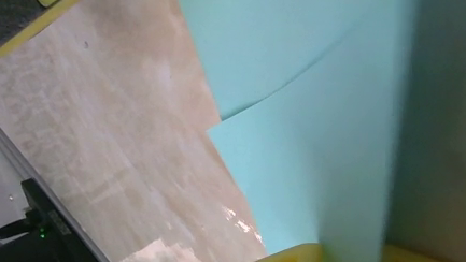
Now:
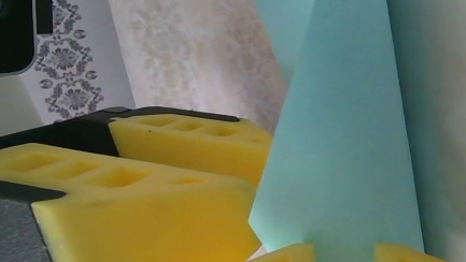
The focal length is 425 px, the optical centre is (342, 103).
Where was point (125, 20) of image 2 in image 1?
out of view
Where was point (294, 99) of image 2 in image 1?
moved
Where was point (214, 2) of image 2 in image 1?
out of view
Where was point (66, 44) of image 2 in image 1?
out of view
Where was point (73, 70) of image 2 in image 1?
out of view
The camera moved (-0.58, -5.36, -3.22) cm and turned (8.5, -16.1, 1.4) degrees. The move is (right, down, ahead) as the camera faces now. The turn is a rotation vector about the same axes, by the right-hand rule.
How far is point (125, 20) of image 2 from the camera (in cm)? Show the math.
In image 1: out of view, so can't triangulate
Depth by eye: about 46.4 cm
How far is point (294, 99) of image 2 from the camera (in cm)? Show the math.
In image 1: it moved, so can't triangulate
Depth by eye: about 9.2 cm
